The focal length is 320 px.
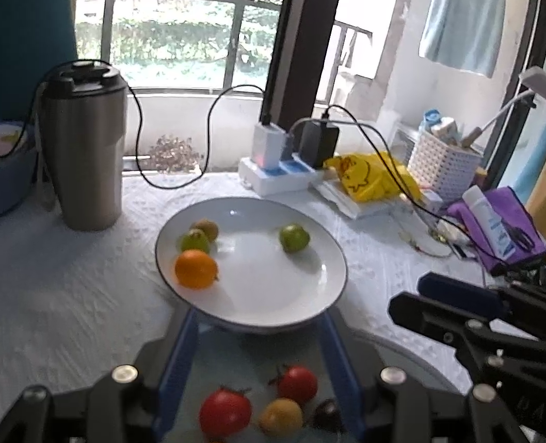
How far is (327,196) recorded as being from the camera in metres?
0.43

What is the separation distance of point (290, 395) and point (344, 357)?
0.12 metres

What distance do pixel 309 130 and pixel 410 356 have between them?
333mm

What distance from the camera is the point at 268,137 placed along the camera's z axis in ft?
1.33

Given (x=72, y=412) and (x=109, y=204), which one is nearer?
(x=72, y=412)

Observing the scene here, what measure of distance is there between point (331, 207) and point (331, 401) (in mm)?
286

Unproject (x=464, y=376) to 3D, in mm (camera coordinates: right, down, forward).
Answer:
(183, 142, 230)

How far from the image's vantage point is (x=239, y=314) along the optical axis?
9.70 inches

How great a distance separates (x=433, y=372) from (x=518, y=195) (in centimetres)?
112.4

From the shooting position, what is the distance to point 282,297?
10.72 inches

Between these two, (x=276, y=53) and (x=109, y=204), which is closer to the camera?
(x=109, y=204)

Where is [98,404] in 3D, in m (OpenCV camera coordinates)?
(-0.043, 0.045, 0.059)

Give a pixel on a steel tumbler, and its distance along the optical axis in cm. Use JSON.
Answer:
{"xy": [86, 151], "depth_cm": 24.4}

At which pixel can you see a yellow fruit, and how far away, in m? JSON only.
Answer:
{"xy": [280, 416], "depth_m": 0.163}

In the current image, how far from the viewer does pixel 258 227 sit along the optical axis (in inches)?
13.57

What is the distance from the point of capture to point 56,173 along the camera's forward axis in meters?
0.25

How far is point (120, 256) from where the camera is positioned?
0.28 meters

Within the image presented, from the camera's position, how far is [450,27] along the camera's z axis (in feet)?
4.08

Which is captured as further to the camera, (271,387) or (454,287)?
(271,387)

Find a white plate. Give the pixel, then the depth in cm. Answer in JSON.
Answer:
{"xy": [269, 280], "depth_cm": 28.7}
